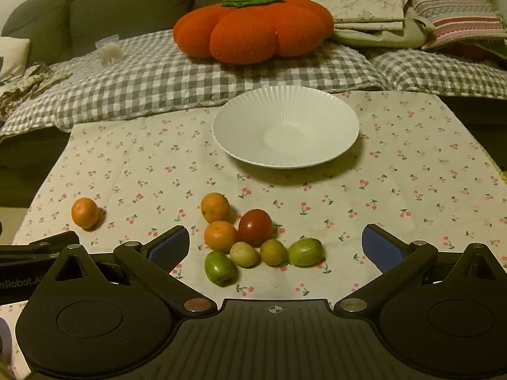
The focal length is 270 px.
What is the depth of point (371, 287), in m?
0.06
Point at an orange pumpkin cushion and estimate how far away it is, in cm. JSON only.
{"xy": [290, 27], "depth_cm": 45.0}
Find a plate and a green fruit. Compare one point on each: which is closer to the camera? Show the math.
Plate: pixel (271, 127), depth ≈ 41.8 cm
Green fruit: pixel (306, 252), depth ≈ 24.1 cm
Comparison: 24.1 < 41.8
Answer: green fruit
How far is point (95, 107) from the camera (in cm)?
45.4
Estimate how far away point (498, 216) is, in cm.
26.1
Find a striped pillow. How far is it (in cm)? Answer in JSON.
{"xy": [460, 14], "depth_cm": 50.5}
